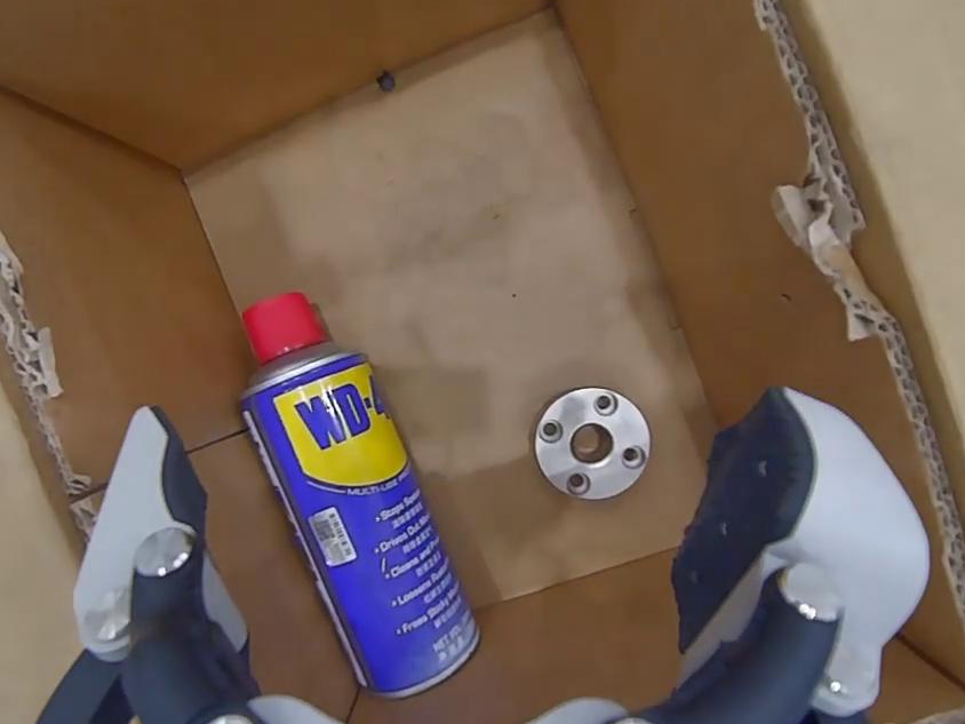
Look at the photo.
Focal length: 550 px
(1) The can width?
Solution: Something like 62 mm.
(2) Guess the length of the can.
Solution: Roughly 198 mm at its longest.
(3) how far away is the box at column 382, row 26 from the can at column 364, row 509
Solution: 216 mm
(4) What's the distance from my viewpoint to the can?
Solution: About 244 mm from the camera.
